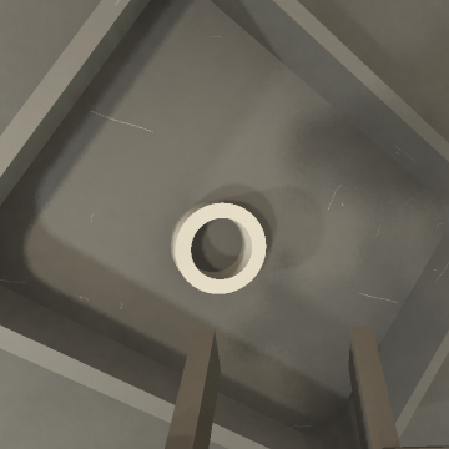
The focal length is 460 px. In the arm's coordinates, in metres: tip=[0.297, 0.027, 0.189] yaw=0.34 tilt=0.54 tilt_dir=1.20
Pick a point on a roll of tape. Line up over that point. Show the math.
Roll of tape: at (242, 263)
Going straight down, the gripper lands at: (195, 258)
Gap right in the picture ≈ 0.023 m
Gap up in the picture ≈ -0.003 m
Picture right, in the arm's axes = (cos(yaw), sin(yaw)) = (cos(0.34), sin(0.34)) = (0.943, 0.333)
Picture up, in the arm's axes = (-sin(yaw), cos(yaw)) = (-0.333, 0.943)
Move = gap right × picture right + gap up × picture up = 0.023 × (0.943, 0.333) + (-0.003) × (-0.333, 0.943) = (0.023, 0.005) m
Target = tip + move = (0.297, 0.027) + (0.023, 0.005) = (0.320, 0.032) m
Length of the move = √(0.023² + 0.005²) = 0.024 m
Lined up to begin with (within 0.02 m)? 0.024 ≥ 0.02, so no
